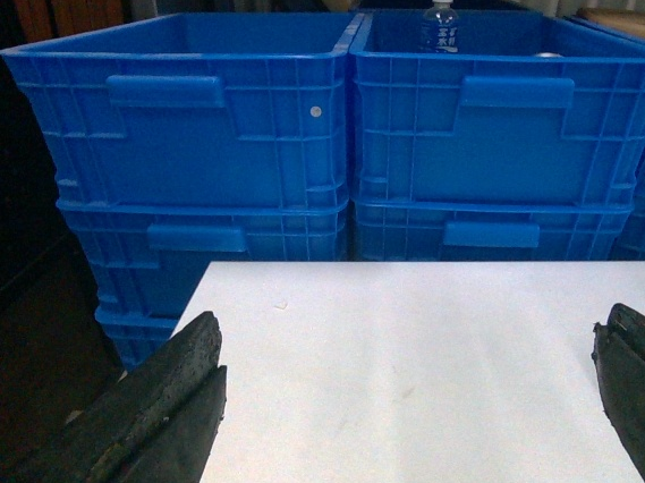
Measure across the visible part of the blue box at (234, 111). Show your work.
Real size: about 29.9 cm
Opposite edges: (34, 111), (345, 111)
Size in the image = 345 - 34 = 311 px
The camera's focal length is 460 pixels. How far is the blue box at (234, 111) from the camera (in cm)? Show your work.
Distance = focal length * real size / size in the image = 460 * 29.9 / 311 = 44.2 cm
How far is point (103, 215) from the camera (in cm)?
48.7
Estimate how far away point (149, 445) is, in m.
0.08
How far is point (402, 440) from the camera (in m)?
0.32
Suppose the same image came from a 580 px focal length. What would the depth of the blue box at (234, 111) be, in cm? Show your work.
Distance = focal length * real size / size in the image = 580 * 29.9 / 311 = 55.8 cm
